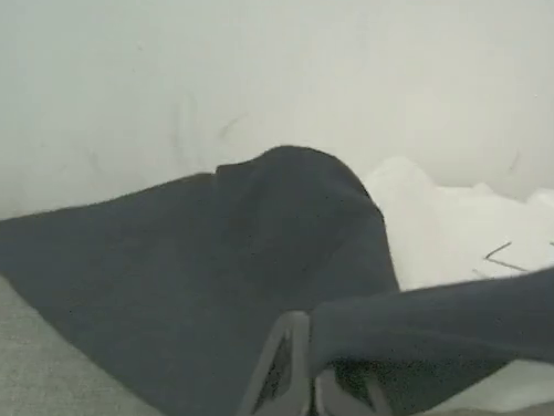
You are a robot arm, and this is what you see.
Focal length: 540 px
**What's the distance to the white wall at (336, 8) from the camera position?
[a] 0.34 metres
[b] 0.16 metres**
a

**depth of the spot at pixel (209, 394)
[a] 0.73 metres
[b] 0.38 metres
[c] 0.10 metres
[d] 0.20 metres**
d

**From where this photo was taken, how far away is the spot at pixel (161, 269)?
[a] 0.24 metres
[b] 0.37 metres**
a

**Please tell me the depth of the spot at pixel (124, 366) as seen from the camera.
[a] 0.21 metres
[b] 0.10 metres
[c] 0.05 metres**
a

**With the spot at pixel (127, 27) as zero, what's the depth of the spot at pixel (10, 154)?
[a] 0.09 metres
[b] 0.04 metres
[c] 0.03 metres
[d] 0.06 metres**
d

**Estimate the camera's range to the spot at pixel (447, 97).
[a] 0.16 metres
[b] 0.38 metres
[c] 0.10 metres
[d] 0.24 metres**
b

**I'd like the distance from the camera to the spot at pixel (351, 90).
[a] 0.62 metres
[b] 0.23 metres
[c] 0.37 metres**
c

